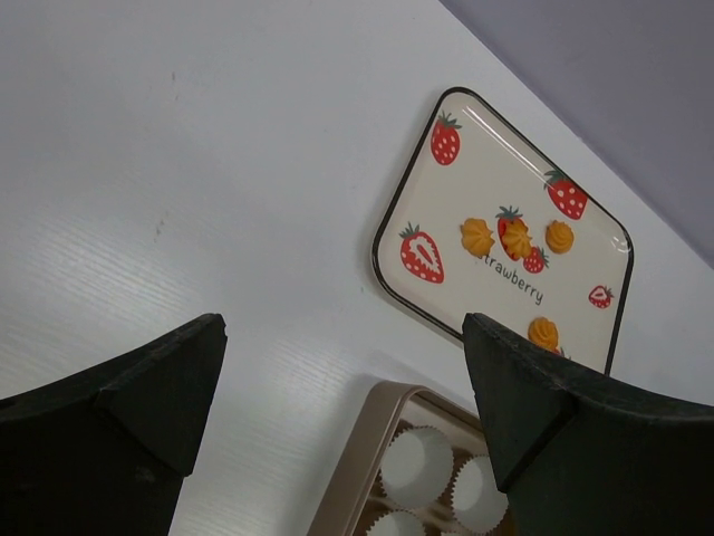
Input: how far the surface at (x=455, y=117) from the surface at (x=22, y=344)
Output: 45.0 cm.
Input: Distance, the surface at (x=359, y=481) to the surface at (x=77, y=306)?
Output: 24.6 cm.
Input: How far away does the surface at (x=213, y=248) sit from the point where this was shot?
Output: 35.6 cm.
